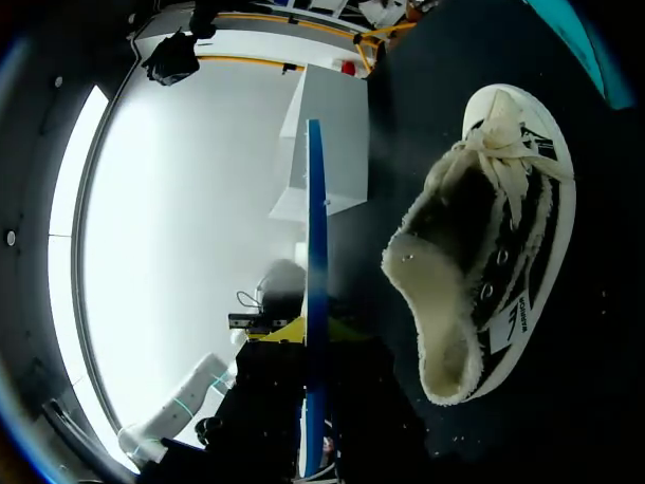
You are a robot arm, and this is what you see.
pixel (146, 174) observed depth - 123 centimeters
distance from pixel (250, 81) to pixel (200, 257) - 147 centimeters
pixel (200, 257) depth estimate - 138 centimeters
pixel (324, 92) vs pixel (259, 188) closest - pixel (324, 92)
pixel (250, 81) distance to camera - 145 centimeters
